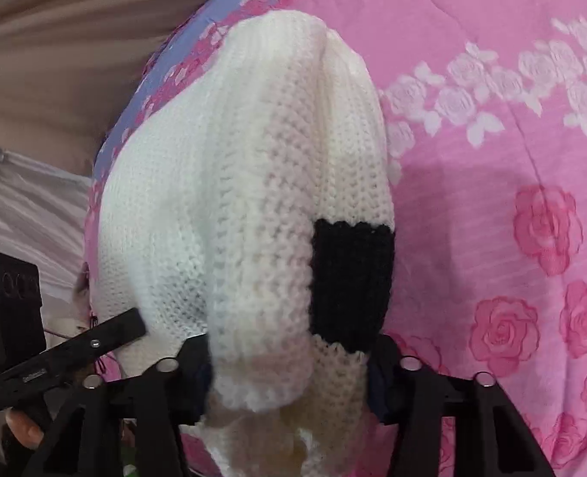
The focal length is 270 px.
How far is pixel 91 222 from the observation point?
55.1cm

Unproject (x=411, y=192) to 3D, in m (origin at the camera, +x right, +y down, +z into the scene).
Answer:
(0.049, -0.019, 0.101)

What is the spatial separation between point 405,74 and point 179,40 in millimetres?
474

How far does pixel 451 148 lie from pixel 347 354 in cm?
9.0

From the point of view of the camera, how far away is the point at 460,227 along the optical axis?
0.285 feet

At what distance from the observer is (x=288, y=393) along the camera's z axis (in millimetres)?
76

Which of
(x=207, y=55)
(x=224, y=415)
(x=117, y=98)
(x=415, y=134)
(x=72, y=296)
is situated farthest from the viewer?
(x=117, y=98)

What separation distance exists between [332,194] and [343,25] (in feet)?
0.451

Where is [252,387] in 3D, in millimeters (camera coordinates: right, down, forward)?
(-13, 47, 75)

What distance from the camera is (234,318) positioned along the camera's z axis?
0.075 meters

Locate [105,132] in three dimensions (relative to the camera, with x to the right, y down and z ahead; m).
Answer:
(-0.614, -0.357, 0.668)

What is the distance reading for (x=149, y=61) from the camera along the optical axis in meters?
0.512

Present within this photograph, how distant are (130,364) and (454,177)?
0.189 metres

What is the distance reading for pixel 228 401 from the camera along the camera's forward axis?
77 millimetres

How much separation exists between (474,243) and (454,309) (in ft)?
0.083

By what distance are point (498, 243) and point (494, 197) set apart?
17 mm

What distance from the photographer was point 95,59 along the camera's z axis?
1.358 feet

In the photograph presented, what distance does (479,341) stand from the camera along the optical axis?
0.074 m

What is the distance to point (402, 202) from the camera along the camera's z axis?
0.103 m

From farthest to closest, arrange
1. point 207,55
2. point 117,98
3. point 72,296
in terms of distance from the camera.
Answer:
point 117,98
point 72,296
point 207,55

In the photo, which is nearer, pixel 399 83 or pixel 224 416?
pixel 224 416

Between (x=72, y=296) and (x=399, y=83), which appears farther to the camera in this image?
(x=72, y=296)

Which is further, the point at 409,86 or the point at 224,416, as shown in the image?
the point at 409,86
